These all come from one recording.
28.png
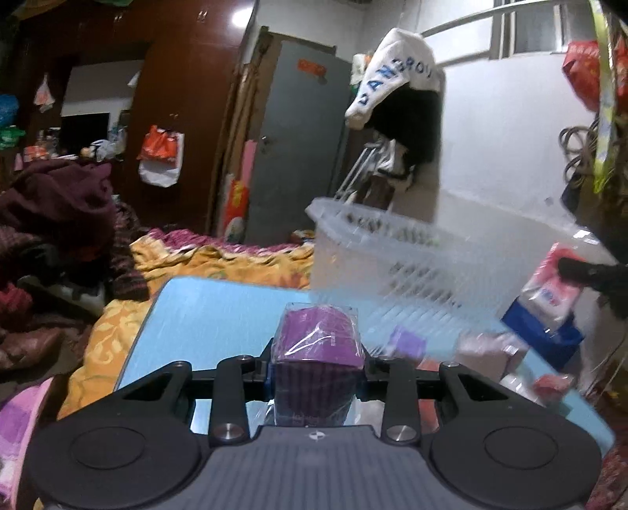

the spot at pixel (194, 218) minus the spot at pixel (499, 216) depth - 1314 mm.
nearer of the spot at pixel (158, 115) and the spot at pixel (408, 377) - The spot at pixel (408, 377).
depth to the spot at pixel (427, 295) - 296 mm.
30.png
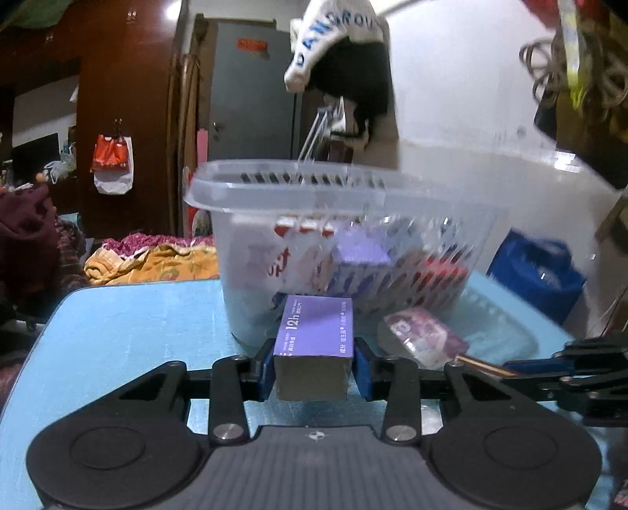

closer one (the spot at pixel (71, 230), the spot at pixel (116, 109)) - The spot at pixel (71, 230).
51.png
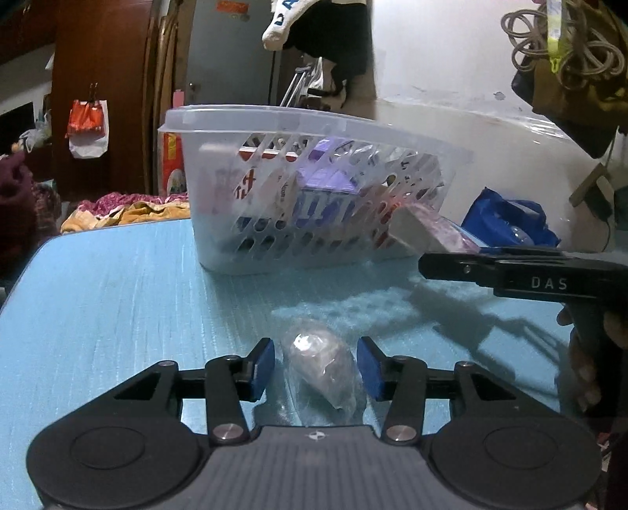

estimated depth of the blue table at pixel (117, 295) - 192 mm.
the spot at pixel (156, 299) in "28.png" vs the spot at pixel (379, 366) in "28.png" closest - The spot at pixel (379, 366) in "28.png".
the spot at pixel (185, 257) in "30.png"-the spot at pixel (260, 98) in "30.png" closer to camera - The spot at pixel (185, 257) in "30.png".
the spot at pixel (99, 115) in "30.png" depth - 1499 mm.
